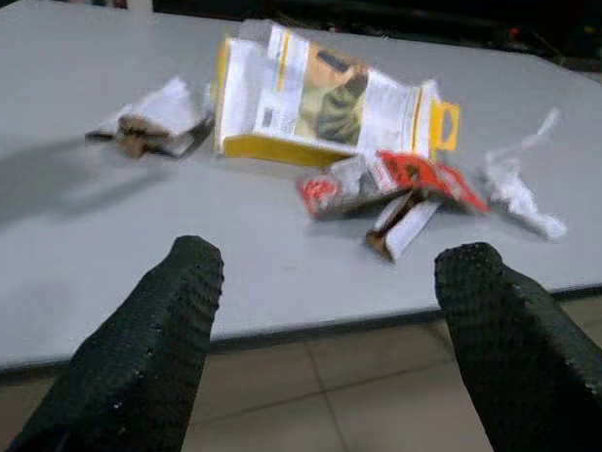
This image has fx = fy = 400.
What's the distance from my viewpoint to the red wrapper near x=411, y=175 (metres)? 0.295 metres.
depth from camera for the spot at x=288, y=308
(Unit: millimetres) 216 millimetres.
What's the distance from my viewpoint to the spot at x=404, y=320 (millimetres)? 232 millimetres.
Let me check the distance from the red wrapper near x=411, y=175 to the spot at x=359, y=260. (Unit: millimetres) 86 millimetres.
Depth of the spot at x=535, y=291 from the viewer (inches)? 2.9 inches.
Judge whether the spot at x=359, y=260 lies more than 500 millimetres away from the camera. No.
